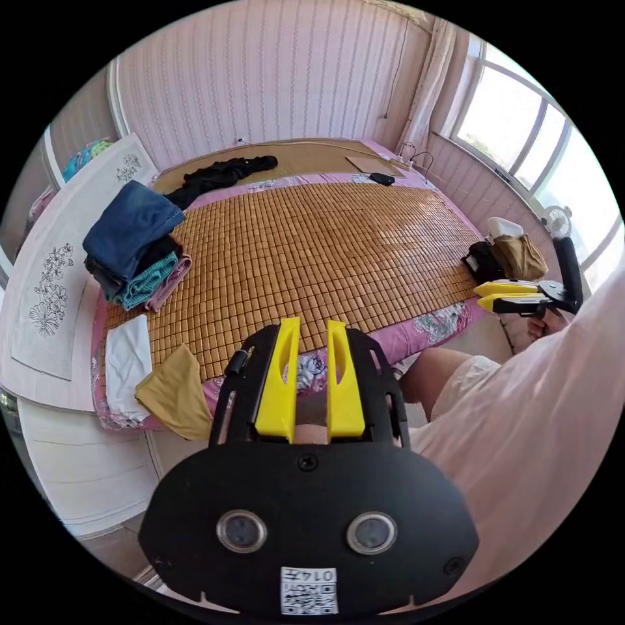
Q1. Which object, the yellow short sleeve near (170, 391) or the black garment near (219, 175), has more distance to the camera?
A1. The black garment sits farther back.

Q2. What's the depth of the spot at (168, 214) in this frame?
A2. Approximately 38.6 centimetres.

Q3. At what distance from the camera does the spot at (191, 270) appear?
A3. Depth: 57.4 centimetres.

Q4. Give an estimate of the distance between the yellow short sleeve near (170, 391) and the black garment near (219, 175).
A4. 113.8 centimetres or so.

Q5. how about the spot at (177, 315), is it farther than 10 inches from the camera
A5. Yes.

